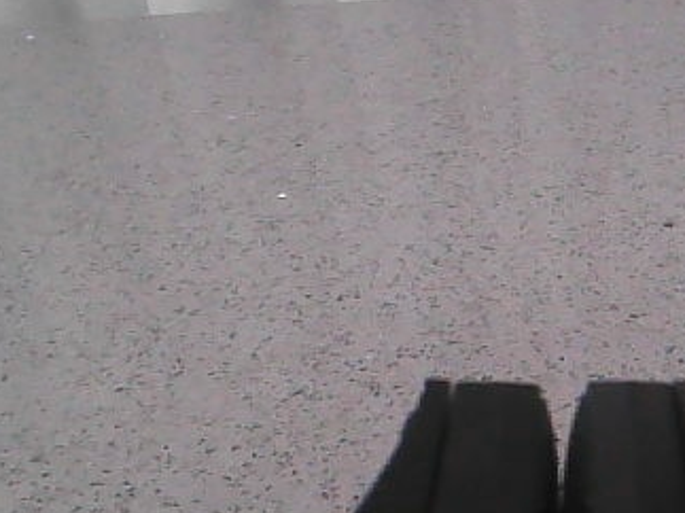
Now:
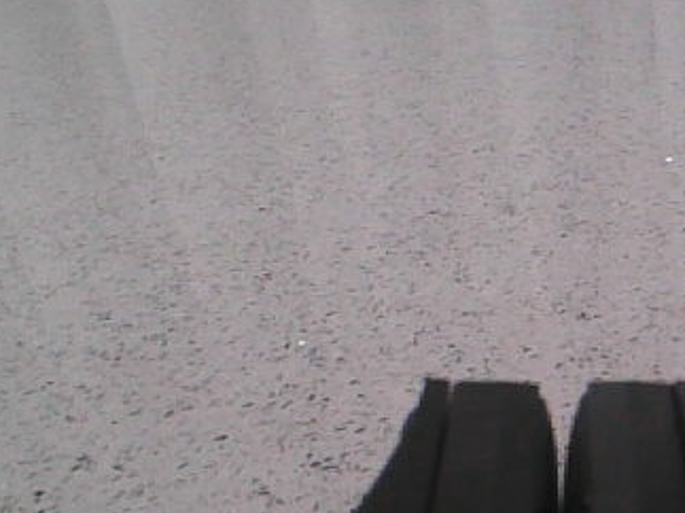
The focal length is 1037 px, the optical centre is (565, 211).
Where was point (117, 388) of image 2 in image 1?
out of view
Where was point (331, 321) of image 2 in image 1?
out of view
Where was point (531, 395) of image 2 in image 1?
on the gripper
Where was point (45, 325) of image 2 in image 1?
out of view
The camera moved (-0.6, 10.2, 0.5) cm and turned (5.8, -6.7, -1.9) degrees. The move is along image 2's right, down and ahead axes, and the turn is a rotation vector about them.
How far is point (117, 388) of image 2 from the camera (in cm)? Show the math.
Match in image 1: out of view, so can't triangulate
Depth by eye ≈ 28.8 cm
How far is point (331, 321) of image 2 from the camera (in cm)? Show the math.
Match in image 1: out of view, so can't triangulate
Depth by eye ≈ 31.2 cm
